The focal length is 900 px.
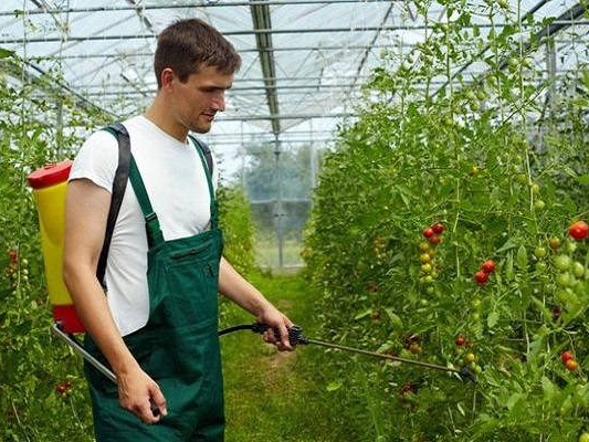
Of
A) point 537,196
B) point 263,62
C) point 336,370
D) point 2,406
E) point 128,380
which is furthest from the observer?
point 263,62

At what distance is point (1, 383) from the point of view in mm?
2960

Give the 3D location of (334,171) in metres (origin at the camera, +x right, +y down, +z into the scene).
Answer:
(0.31, -0.38, 7.02)

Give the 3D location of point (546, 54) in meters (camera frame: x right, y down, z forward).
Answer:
(1.03, -0.68, 3.70)

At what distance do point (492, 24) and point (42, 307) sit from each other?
1.84m

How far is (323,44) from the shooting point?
11321mm

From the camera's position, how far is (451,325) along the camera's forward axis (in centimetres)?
251

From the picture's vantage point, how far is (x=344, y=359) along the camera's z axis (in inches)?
208

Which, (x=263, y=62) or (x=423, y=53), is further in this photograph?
(x=263, y=62)

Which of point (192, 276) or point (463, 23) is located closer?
point (192, 276)

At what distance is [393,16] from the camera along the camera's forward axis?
9925mm

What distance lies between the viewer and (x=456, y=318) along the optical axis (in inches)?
99.2

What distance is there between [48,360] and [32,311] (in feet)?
0.87

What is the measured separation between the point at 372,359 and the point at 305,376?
2283mm

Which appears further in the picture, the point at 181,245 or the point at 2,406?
the point at 2,406

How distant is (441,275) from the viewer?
9.17 ft

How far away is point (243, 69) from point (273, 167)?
353cm

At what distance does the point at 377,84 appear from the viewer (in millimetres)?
3546

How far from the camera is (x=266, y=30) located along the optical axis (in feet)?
30.9

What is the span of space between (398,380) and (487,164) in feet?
3.13

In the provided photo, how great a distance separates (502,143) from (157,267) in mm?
1118

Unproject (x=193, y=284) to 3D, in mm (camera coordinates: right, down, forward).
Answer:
(-251, 158, 2249)

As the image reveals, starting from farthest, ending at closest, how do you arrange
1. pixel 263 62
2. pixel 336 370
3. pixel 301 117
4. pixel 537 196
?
pixel 301 117 > pixel 263 62 > pixel 336 370 > pixel 537 196
